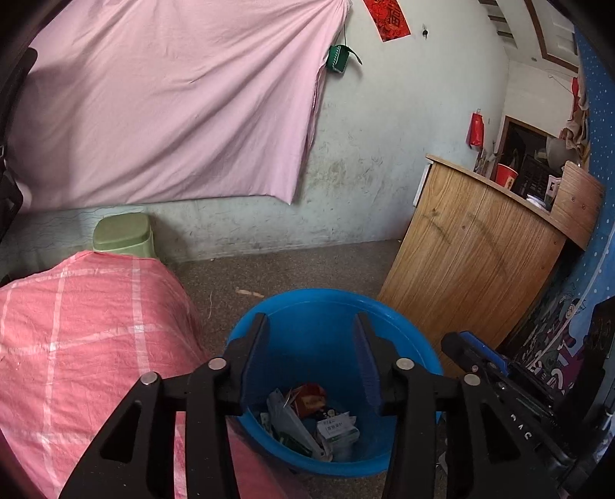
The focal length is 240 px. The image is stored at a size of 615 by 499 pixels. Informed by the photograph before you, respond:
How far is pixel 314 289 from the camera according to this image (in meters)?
0.35

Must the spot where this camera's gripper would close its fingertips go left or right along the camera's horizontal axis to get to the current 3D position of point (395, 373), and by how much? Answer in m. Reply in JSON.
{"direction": "right", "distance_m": 0.031}

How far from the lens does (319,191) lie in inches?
48.57

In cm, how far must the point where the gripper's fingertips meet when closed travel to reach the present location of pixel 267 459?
14.8

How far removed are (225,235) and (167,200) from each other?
344 mm

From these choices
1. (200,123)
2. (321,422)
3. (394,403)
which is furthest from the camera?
(200,123)

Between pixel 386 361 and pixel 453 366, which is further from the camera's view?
pixel 453 366

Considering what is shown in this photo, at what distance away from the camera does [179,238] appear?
3.110ft

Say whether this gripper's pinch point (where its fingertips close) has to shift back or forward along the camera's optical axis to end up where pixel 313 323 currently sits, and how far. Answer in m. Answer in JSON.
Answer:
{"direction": "forward", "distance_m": 0.228}

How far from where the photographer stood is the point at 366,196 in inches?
56.94

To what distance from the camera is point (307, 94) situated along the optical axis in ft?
2.63

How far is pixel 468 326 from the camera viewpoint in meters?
0.47

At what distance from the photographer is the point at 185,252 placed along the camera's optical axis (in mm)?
999

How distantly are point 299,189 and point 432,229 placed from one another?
77.0cm

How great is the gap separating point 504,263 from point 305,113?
88.5cm

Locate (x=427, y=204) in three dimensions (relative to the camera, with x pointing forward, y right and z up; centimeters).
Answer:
(53.5, 30.1, 13.9)

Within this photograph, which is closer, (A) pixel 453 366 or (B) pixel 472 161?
(A) pixel 453 366

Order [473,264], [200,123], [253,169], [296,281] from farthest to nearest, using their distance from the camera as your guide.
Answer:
[296,281] > [253,169] > [200,123] > [473,264]

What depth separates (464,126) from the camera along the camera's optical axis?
1.64 meters

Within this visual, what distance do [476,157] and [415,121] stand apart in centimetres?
147.3

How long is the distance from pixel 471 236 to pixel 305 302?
411 mm

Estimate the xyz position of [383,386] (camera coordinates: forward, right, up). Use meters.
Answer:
(0.069, 0.026, -0.043)

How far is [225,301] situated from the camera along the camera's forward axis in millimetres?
897

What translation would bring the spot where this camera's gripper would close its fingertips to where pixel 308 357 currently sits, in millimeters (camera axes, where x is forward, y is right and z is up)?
(266, 0, -141)

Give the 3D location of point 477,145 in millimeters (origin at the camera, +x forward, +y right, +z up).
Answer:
(1733, 1712, 1152)

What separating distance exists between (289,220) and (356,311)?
0.94 meters
